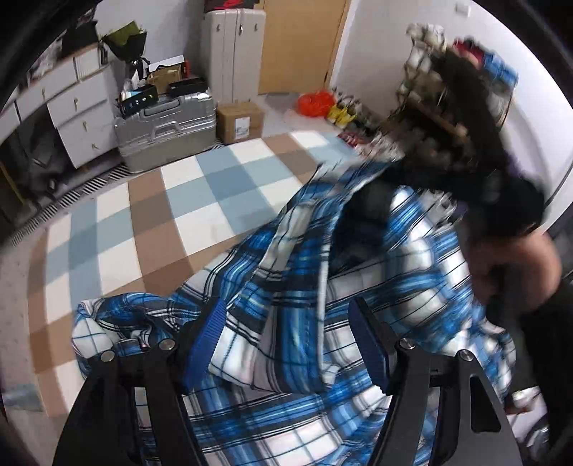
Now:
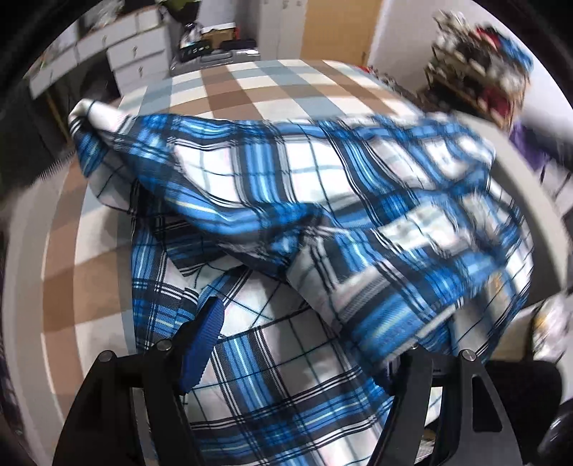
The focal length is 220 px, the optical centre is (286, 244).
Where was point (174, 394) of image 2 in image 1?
on the gripper
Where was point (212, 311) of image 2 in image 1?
on the gripper
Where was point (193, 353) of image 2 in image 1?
on the gripper
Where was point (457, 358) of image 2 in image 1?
on the gripper
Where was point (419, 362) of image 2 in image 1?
on the gripper
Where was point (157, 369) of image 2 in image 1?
on the gripper
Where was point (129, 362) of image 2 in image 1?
on the gripper
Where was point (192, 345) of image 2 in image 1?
on the gripper
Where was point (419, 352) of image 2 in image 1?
on the gripper
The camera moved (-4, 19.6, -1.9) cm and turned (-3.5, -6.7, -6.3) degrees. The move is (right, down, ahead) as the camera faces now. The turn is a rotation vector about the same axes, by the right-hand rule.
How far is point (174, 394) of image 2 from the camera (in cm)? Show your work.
In image 1: it moves with the camera, so can't triangulate
Depth ≈ 4.9 cm
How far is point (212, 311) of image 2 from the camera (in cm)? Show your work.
In image 1: it moves with the camera, so can't triangulate
Depth ≈ 9.6 cm
